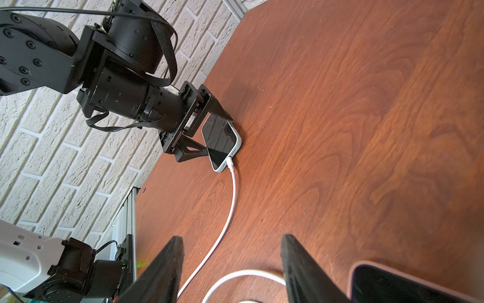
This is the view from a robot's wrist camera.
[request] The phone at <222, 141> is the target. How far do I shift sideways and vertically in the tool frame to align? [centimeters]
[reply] left: 2.5 centimeters; down: 4.5 centimeters
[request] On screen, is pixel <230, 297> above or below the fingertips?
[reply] below
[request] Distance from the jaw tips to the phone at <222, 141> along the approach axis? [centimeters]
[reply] approximately 23.3 centimeters
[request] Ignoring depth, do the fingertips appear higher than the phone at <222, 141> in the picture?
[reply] no
